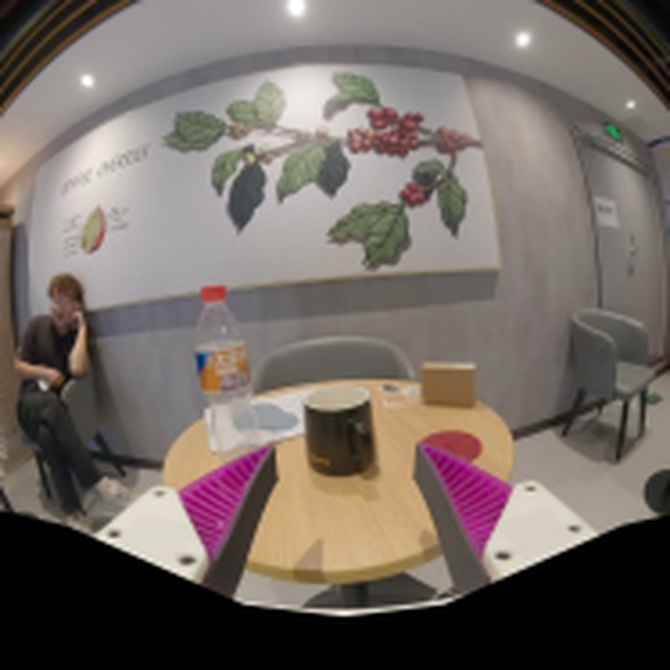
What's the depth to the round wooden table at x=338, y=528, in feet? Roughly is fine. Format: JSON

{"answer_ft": 1}

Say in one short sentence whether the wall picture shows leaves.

Yes, the wall picture shows leaves.

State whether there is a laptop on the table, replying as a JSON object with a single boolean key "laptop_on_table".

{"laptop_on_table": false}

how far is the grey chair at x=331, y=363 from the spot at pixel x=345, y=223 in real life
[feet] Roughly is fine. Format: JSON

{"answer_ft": 2}

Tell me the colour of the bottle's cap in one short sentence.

The bottle's cap is red.

